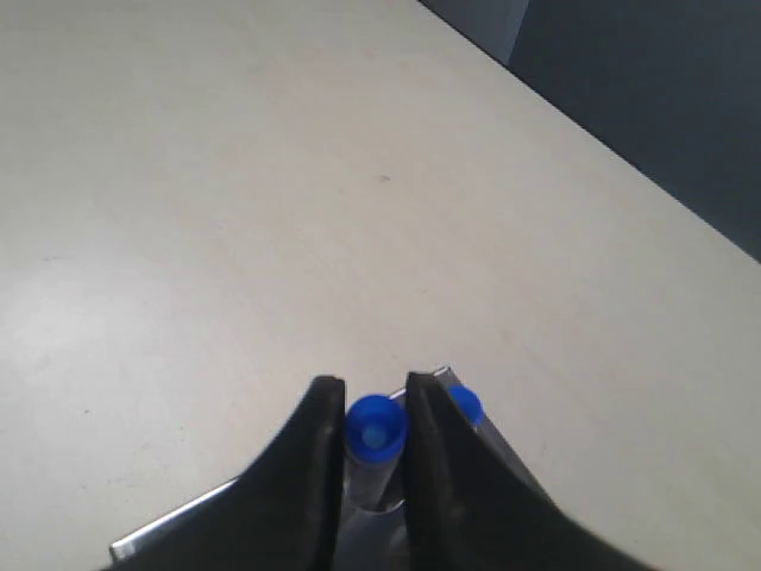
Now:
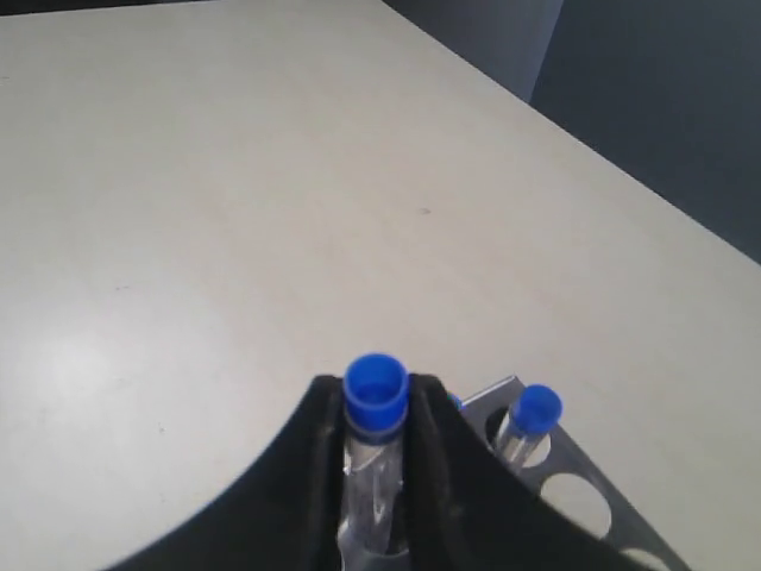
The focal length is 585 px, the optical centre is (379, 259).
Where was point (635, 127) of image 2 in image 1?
[613, 93]
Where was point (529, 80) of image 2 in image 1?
[509, 39]
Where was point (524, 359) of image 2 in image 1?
[479, 341]
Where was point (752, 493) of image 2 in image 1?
[700, 481]
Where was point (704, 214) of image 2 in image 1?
[678, 184]
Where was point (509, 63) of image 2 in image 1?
[489, 21]
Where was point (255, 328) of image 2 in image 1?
[196, 307]
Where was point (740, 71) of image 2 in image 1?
[721, 37]
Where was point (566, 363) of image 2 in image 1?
[521, 345]
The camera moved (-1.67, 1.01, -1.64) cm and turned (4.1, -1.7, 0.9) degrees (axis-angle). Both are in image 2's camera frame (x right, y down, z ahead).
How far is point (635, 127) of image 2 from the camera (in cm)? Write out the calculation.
Match in image 1: (613, 93)
Lens distortion: small
Corrected for the turn = (613, 93) rotated by (-4.1, 1.7, -0.9) degrees = (627, 132)
Parallax in x = 627 - 635 = -8 px, too small to triangulate
Depth by eye ≈ 80.1 cm
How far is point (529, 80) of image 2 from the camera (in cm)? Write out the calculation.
Match in image 1: (509, 39)
Lens distortion: small
Corrected for the turn = (509, 39) rotated by (-4.1, 1.7, -0.9) degrees = (521, 82)
Parallax in x = 521 - 529 = -8 px, too small to triangulate
Depth by eye ≈ 95.1 cm
